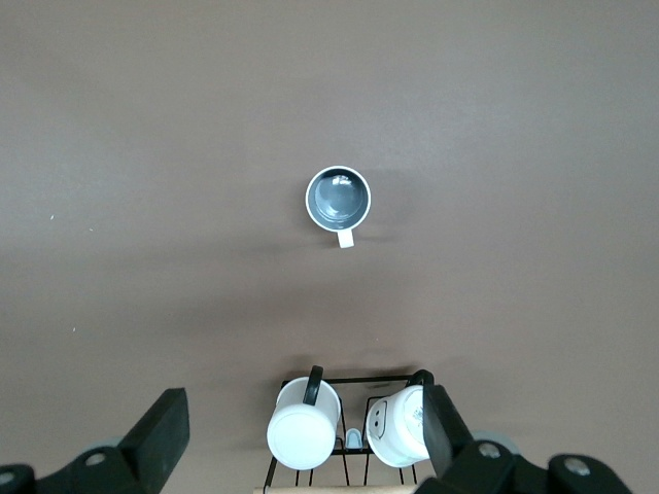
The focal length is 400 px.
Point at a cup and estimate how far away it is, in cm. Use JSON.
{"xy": [307, 411], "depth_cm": 50.3}
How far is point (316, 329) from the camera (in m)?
0.632
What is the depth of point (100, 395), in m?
0.668
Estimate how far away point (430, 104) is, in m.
0.566
